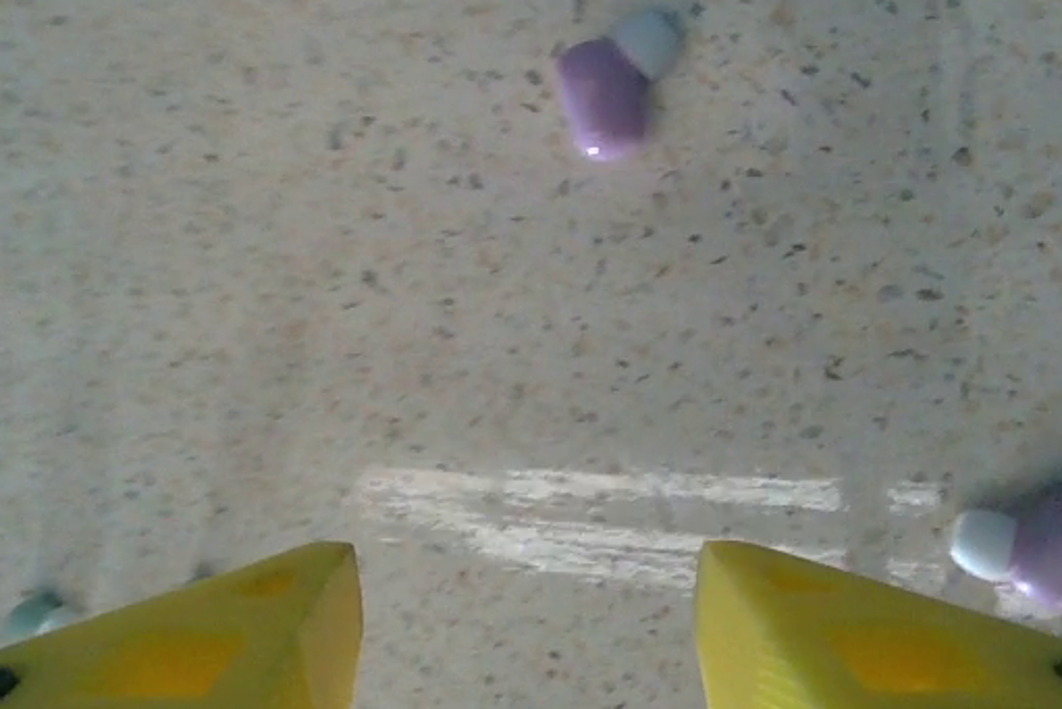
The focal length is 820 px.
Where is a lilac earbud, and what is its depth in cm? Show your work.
Pixel: (605, 75)
Opposite edges: (566, 117), (672, 64)
Apparent size = √((672 − 566)² + (117 − 64)²) = 119 px
Actual size ≈ 2.1 cm
Depth = focal length × actual size / apparent size = 820 × 2.1 / 119 = 14.5 cm
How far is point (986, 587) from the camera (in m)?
0.153
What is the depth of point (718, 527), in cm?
16.9
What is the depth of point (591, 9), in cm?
15.1
